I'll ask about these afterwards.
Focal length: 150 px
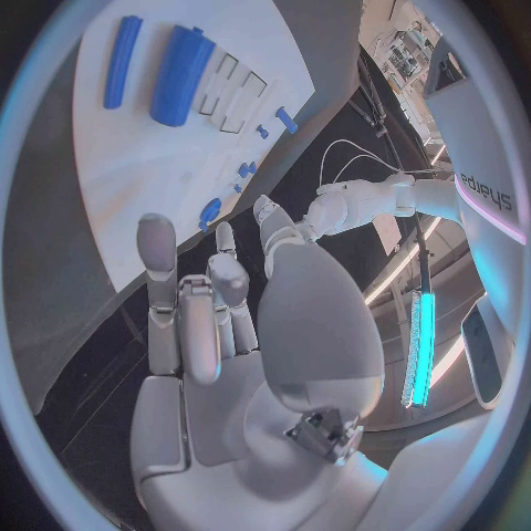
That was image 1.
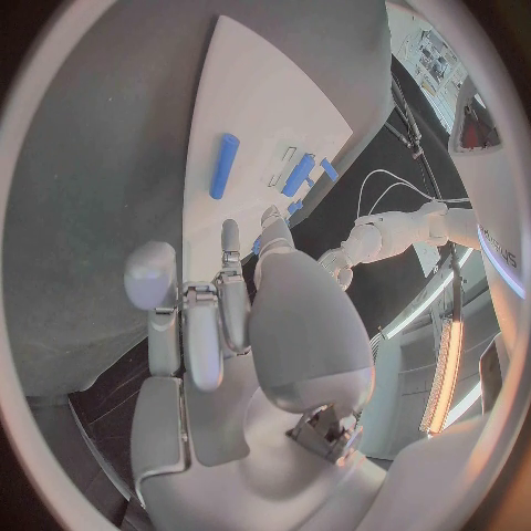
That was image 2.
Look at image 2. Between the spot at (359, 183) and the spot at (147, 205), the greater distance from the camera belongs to the spot at (359, 183).
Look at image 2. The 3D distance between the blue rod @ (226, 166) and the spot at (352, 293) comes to 1.142 meters.
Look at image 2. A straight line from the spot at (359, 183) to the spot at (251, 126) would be 0.787 meters long.
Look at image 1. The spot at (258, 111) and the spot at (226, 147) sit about 0.069 meters from each other.
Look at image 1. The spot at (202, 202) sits 0.294 meters from the camera.
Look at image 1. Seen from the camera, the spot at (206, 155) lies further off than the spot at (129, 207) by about 0.054 meters.
